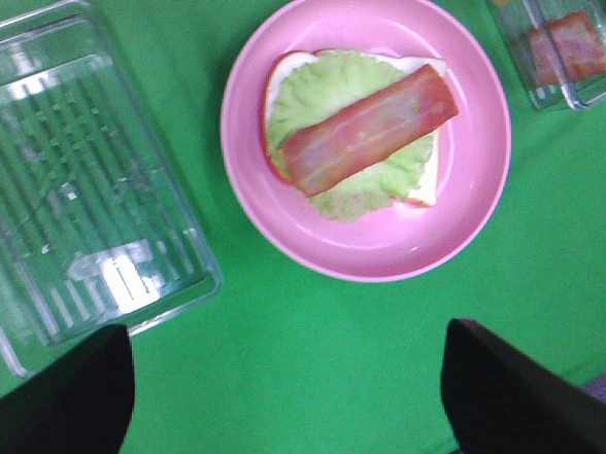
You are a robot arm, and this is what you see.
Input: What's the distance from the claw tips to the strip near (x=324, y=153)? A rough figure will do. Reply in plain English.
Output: Something like 24 centimeters.
